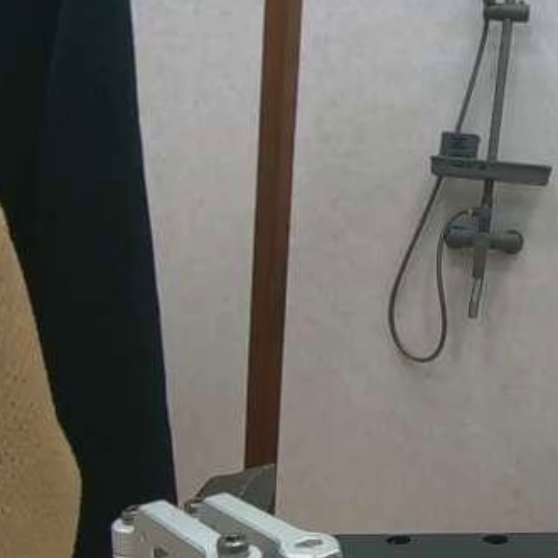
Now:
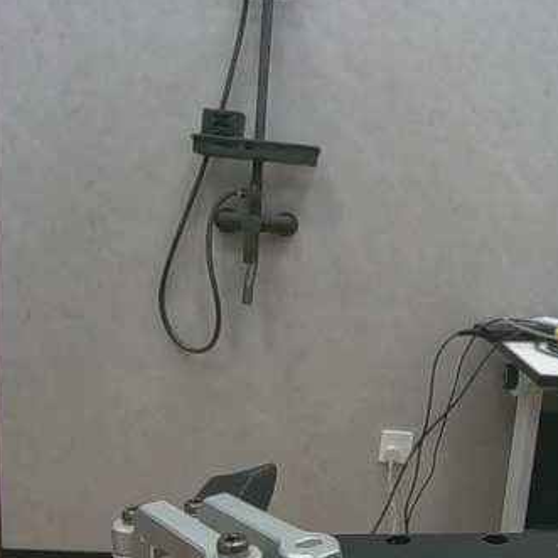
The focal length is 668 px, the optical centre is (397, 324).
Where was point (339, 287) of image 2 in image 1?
out of view
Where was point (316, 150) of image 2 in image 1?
[546, 170]
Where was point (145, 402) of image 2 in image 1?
[371, 404]
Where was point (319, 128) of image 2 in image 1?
[550, 148]
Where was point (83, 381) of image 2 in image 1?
[318, 382]
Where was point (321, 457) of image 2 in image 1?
[533, 473]
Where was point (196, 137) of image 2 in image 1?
[433, 158]
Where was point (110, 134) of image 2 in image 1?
[355, 157]
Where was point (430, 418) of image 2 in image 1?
out of view
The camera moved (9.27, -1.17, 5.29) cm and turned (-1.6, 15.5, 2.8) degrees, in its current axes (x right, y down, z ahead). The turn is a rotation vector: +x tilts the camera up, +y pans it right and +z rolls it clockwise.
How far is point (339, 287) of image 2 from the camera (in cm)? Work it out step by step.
Same point in image 1: out of view, so can't triangulate
Depth: about 165.7 cm
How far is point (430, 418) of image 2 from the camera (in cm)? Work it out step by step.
Same point in image 1: out of view, so can't triangulate
Depth: about 174.1 cm
